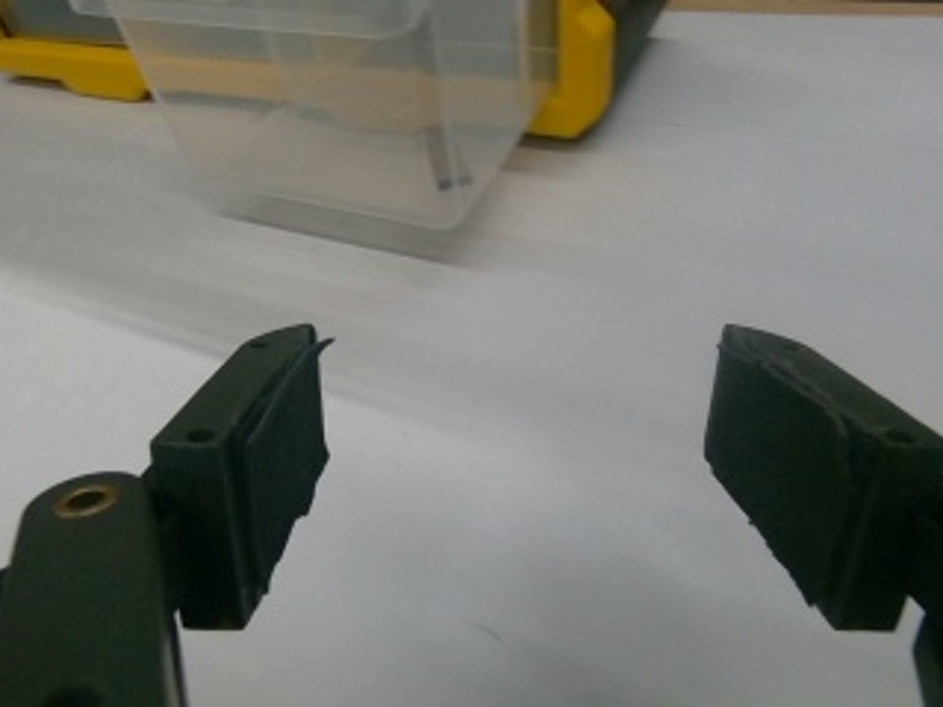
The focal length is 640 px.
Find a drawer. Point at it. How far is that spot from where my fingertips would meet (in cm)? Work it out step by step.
Where the fingertips would meet: pixel (515, 390), depth: about 11.2 cm
Drawer: pixel (343, 113), depth: about 19.3 cm
Forward = object depth - fingertip depth = 19.3 - 11.2 = 8.1 cm
Right of the fingertips: about -4.5 cm
Down from the fingertips: about -7.9 cm
Distance = sqrt(forward^2 + right^2 + down^2) = sqrt(8.1^2 + (-4.5)^2 + (-7.9)^2) = 12.2 cm
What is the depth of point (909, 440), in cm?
6.9
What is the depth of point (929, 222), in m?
0.223
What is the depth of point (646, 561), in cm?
14.6
